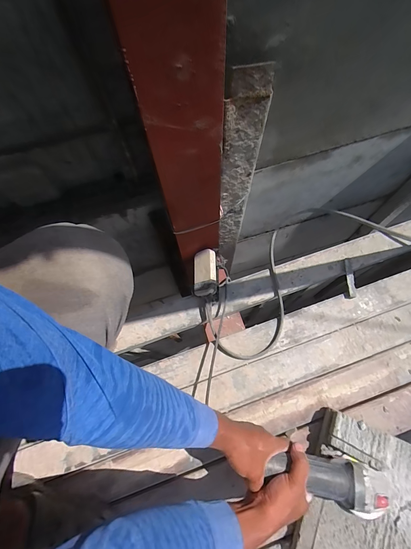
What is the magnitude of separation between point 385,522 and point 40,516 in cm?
64.4

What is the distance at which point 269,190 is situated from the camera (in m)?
0.70

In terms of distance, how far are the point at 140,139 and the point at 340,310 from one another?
1.927 feet

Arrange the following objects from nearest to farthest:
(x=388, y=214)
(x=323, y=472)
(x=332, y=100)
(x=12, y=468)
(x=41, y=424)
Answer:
(x=41, y=424)
(x=323, y=472)
(x=332, y=100)
(x=12, y=468)
(x=388, y=214)

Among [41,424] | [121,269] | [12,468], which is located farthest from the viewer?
[12,468]

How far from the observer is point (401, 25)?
400 millimetres

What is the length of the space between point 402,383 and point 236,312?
1.332 feet

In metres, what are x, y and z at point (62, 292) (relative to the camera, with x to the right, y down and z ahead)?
(-0.142, 0.018, 0.263)

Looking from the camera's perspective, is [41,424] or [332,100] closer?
[41,424]

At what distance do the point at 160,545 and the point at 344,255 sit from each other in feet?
2.23

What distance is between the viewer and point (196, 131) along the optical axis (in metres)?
0.36

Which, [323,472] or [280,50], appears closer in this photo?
[280,50]

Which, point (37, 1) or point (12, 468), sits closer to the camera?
point (37, 1)

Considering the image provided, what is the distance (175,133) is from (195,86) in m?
0.06

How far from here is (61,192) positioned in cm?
59.5

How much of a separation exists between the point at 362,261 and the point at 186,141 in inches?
22.40

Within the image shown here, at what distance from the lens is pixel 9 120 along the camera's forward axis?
46.6 centimetres

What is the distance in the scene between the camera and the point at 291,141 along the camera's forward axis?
0.56 meters

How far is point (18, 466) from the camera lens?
1.871 ft

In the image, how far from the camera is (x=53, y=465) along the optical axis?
0.57 m

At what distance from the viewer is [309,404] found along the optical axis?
58.6cm

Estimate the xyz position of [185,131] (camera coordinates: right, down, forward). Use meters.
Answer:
(-0.027, -0.190, 0.352)

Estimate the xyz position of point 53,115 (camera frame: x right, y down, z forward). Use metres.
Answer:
(-0.271, -0.283, 0.473)
